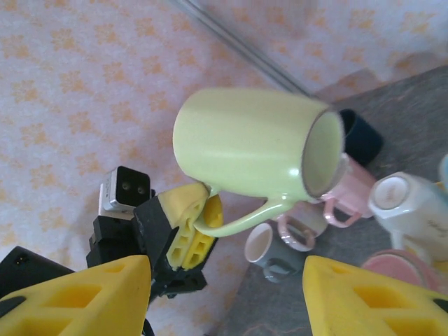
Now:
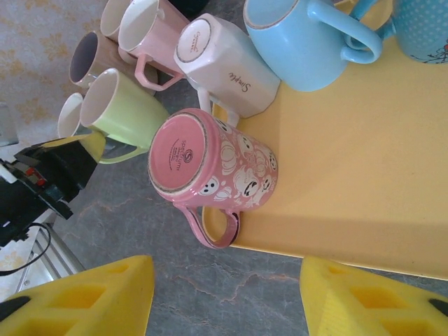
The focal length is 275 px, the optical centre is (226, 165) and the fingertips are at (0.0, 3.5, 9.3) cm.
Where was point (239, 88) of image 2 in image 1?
[436, 233]
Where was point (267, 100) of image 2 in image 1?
out of view
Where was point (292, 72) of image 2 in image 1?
out of view
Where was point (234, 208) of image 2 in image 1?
out of view
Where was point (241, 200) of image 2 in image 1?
out of view
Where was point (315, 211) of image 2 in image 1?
out of view
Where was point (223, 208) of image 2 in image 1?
out of view
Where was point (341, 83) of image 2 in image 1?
out of view
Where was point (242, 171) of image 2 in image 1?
out of view
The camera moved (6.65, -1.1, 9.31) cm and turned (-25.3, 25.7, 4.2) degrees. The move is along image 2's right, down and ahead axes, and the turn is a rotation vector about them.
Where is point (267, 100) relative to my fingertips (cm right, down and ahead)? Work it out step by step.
Match in image 1: out of view, so can't triangulate
Depth by eye ≈ 32.6 cm
Right of the camera = (x − centre x) × depth ÷ focal length = (267 − 226) × 32.6 ÷ 275 = 4.9 cm
Down from the camera = (y − centre y) × depth ÷ focal length = (100 − 165) × 32.6 ÷ 275 = -7.7 cm
From the fingertips = (right, down, depth) − fingertips = (4.9, -7.7, 32.6) − (0.0, 3.5, 9.3) = (4.9, -11.2, 23.3) cm
Between the fingers? no
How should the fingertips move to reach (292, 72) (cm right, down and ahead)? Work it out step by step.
Match in image 1: out of view, so can't triangulate
Depth by eye ≈ 27.6 cm
Right of the camera = (x − centre x) × depth ÷ focal length = (292 − 226) × 27.6 ÷ 275 = 6.6 cm
Down from the camera = (y − centre y) × depth ÷ focal length = (72 − 165) × 27.6 ÷ 275 = -9.3 cm
From the fingertips = (right, down, depth) − fingertips = (6.6, -9.3, 27.6) − (0.0, 3.5, 9.3) = (6.6, -12.8, 18.3) cm
Between the fingers? no
